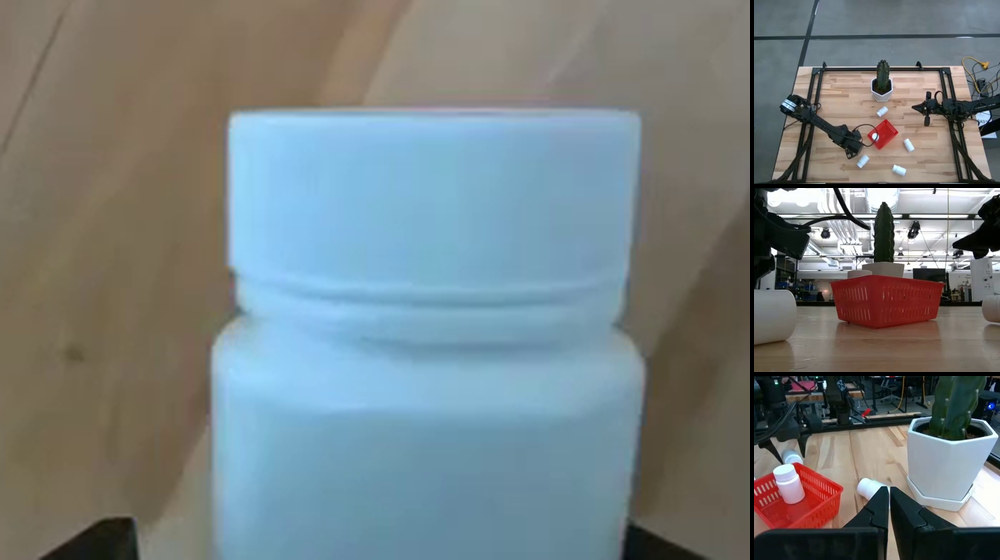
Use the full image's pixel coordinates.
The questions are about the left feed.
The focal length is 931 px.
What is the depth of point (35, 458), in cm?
11.5
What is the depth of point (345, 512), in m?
0.083
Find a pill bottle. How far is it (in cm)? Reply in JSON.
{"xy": [425, 476], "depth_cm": 8.1}
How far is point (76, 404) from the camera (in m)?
0.113
